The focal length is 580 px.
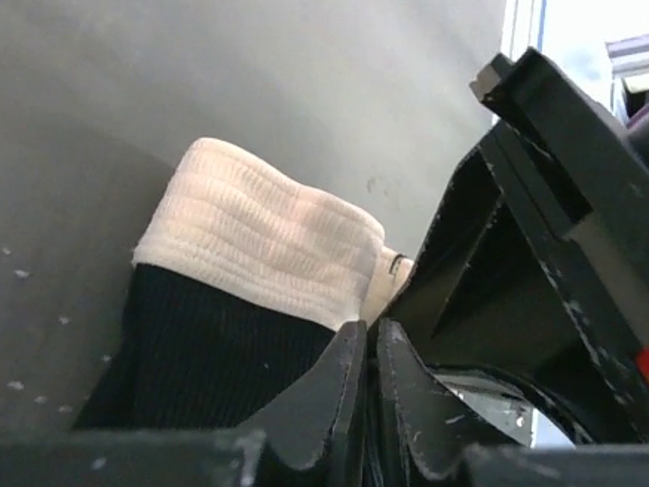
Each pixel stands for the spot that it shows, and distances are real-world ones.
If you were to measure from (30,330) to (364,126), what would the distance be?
155 millimetres

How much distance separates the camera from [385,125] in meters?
0.259

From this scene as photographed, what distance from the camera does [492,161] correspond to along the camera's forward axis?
0.137m

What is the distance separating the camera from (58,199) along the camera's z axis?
0.139 metres

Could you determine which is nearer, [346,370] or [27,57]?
[346,370]

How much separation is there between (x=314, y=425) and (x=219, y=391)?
87 mm

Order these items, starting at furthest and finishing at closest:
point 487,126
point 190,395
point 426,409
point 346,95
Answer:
1. point 487,126
2. point 346,95
3. point 190,395
4. point 426,409

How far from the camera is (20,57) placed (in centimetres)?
13.3

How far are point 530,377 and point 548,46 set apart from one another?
1.386ft

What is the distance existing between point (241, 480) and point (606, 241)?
82 mm

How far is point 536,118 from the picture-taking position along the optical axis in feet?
0.383

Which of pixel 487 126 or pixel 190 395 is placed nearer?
pixel 190 395

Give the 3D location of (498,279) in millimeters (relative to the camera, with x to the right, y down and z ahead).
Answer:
(44, 9, 143)

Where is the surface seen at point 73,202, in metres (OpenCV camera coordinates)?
(-0.059, -0.010, 0.142)

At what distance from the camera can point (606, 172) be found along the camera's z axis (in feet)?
0.315

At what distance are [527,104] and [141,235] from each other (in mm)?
102

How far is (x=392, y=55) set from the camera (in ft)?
0.871

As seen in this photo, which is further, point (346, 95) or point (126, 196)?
point (346, 95)

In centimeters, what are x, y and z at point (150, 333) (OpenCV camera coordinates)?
(-4.4, 2.3, 15.0)

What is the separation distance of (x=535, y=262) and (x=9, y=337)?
119 millimetres

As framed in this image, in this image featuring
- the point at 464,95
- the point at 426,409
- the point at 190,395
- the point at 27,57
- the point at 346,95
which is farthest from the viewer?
the point at 464,95

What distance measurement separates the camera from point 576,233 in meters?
0.104

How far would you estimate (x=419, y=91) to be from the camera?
28.7 centimetres
